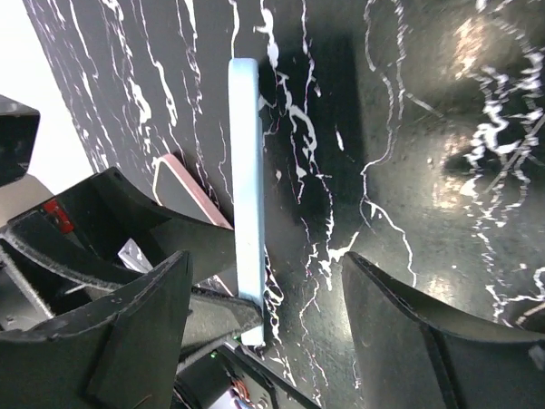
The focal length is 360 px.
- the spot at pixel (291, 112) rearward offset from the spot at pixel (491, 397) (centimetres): 15.2
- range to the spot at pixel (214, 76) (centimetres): 24.0
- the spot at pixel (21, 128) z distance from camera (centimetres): 18.2
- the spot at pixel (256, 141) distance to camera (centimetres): 15.1
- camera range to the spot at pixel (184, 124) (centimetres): 29.5
